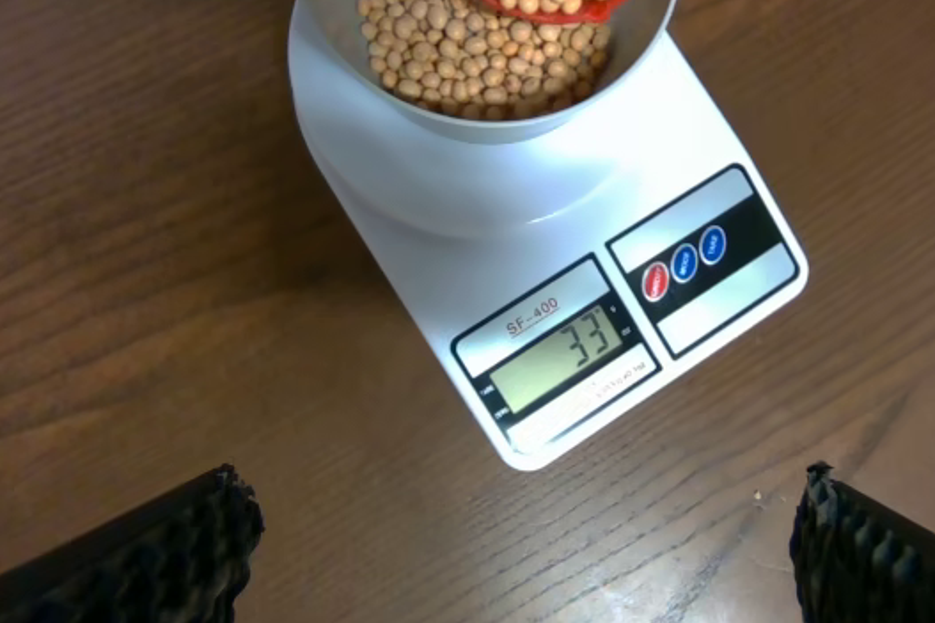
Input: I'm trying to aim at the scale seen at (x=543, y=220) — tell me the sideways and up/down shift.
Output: right by 0.006 metres / up by 0.004 metres
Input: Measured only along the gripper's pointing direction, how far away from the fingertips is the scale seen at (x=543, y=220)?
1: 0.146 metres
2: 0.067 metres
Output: 1
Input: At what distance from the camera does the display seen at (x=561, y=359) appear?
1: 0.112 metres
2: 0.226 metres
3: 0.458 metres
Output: 2
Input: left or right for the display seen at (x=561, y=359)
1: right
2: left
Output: 1
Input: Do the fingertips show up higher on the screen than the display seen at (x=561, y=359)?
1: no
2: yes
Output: 1
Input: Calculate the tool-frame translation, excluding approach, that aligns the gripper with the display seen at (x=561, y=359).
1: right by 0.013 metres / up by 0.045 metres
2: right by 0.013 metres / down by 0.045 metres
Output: 2
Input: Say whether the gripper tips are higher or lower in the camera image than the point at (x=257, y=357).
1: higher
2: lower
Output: 2
